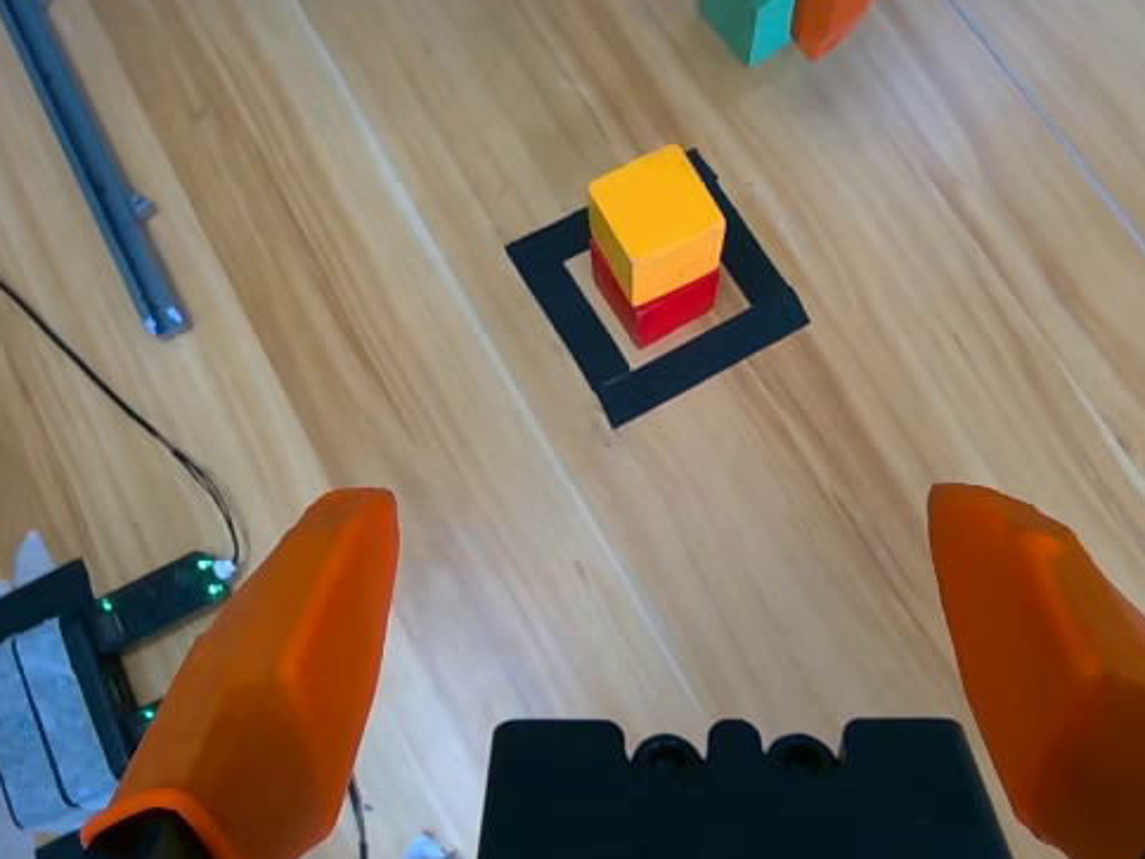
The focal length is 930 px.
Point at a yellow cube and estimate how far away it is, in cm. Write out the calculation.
Position in the image: (654, 211)
Endpoints: (627, 164), (686, 283)
Size in the image = sqrt((686 - 627)^2 + (283 - 164)^2) = 133 px
Physical size ≈ 5.1 cm
Distance = focal length * physical size / size in the image = 930 * 5.1 / 133 = 35.7 cm
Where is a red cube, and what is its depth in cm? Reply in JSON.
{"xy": [658, 318], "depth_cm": 39.7}
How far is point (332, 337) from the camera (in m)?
0.420
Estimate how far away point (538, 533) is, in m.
0.399
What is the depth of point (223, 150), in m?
0.442
